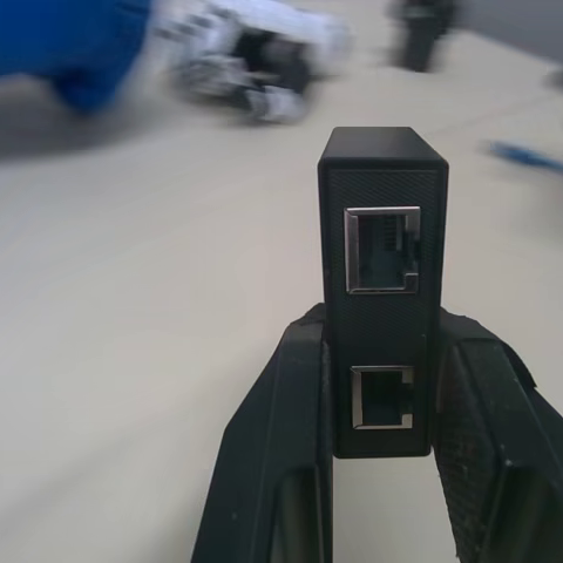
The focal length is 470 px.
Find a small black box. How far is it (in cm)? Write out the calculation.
Pixel: (382, 178)
Endpoints: (325, 292), (440, 292)
Span in pixels = 440 - 325 = 115 px
Real span ≈ 1.9 cm
Distance = focal length * real span / span in pixels = 470 * 1.9 / 115 = 7.8 cm
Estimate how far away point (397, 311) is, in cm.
7.8
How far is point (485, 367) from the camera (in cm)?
6.9
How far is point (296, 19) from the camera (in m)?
0.334
